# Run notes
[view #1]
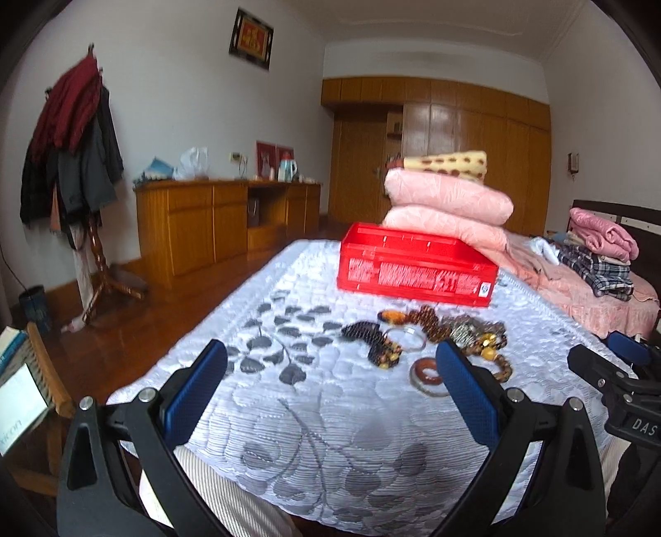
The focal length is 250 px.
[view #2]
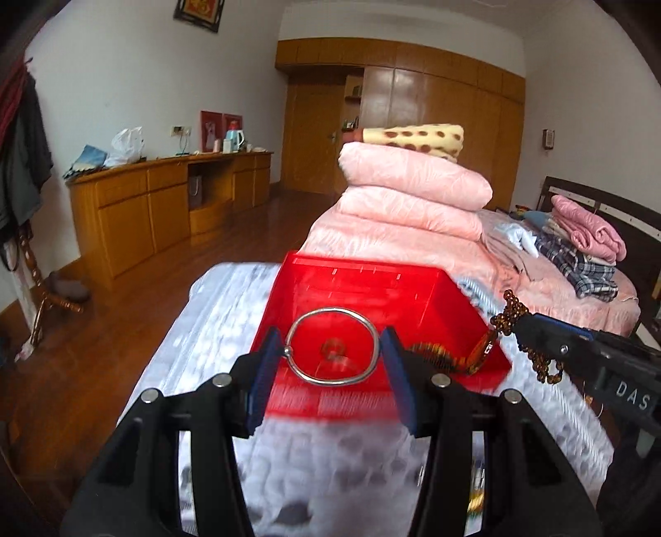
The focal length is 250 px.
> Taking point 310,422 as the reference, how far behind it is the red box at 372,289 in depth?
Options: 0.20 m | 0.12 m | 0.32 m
0.20 m
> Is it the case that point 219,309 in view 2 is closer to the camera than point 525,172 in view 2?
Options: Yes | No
Yes
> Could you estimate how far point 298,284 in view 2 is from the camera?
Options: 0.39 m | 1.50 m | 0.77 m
0.39 m
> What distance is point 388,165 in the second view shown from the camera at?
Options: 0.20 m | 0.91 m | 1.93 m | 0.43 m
0.91 m
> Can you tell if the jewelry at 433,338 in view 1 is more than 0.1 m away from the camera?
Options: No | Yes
Yes
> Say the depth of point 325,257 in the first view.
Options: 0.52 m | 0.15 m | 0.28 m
0.52 m
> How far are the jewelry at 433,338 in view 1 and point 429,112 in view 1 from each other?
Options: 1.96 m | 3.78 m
3.78 m
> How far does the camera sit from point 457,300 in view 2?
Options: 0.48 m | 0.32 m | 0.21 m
0.32 m
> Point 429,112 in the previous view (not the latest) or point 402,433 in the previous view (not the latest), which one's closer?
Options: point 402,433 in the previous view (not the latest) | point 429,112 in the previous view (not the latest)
point 402,433 in the previous view (not the latest)
